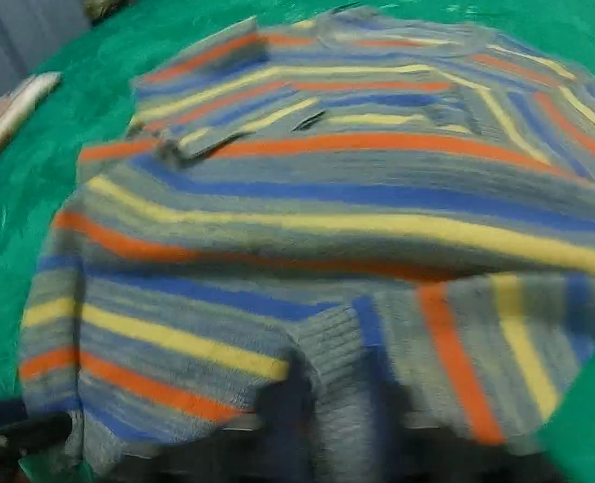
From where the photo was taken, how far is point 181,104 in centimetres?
25.6

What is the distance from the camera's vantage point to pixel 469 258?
11.5 cm

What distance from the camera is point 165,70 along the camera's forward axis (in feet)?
0.90

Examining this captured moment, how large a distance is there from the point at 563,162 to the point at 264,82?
22.8 centimetres

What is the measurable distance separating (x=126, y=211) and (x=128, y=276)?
37 mm

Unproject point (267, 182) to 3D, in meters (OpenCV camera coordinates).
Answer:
(-0.015, -0.030, 0.167)

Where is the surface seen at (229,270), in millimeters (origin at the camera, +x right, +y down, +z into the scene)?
(-30, 12, 143)

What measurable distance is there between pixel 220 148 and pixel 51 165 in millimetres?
250

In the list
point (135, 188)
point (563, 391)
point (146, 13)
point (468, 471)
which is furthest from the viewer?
point (146, 13)

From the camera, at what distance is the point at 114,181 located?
181 millimetres

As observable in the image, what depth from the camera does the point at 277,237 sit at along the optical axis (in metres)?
0.14

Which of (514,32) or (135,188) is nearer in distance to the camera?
(135,188)

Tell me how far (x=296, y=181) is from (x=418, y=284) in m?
0.08

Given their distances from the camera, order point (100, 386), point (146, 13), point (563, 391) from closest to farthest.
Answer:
point (563, 391), point (100, 386), point (146, 13)

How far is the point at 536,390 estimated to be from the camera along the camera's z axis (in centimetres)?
9.2

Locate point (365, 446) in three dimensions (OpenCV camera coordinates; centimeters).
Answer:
(2.2, 6.9, 9.6)

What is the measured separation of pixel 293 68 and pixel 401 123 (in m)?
0.13

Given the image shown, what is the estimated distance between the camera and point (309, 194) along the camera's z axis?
0.509 ft

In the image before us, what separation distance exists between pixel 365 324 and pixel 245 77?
240 mm

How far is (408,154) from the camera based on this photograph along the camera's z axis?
14.8 centimetres

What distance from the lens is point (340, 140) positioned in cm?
16.5

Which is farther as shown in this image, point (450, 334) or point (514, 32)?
point (514, 32)

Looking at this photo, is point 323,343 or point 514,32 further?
point 514,32
